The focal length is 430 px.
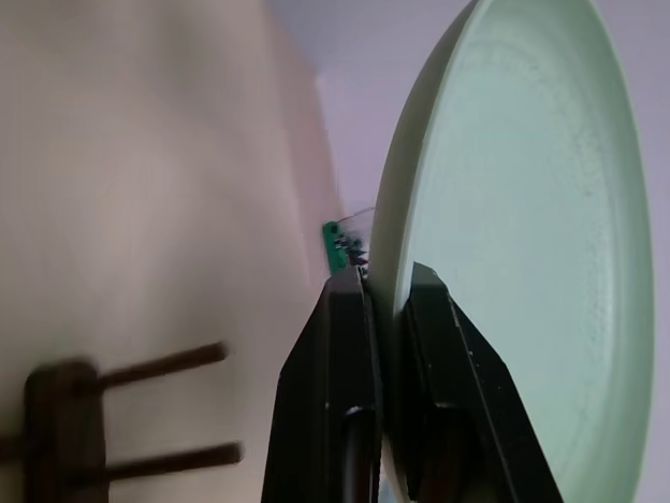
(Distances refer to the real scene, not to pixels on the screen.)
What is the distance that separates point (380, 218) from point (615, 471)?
168 mm

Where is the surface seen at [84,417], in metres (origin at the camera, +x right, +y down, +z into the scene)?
(-0.115, 0.076, 0.192)

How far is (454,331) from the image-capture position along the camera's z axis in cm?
7.0

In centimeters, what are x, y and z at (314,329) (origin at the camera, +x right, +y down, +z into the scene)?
(-0.3, 1.3, 7.1)

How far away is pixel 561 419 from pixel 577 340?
0.036 meters

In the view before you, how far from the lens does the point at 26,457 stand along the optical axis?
0.577ft

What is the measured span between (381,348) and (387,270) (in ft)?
0.045

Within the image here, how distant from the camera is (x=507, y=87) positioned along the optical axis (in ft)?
0.462

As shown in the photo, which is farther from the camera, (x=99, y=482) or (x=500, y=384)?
(x=99, y=482)

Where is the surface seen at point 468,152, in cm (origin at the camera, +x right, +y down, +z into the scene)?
(4.2, -3.1, 13.3)

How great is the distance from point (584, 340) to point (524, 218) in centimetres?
7.5

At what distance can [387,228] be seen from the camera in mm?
78

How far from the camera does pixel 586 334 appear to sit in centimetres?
19.3

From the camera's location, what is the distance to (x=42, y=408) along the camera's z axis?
0.184 meters

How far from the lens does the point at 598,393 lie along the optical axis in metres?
0.189

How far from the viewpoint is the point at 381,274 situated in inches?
3.04

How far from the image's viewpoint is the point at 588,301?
0.642ft

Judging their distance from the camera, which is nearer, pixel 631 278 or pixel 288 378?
pixel 288 378

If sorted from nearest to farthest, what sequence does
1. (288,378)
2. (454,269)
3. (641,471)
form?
(288,378), (454,269), (641,471)

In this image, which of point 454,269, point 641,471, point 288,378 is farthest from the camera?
point 641,471

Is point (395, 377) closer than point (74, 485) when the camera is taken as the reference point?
Yes

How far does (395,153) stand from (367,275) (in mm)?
25

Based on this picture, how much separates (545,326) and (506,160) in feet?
0.235
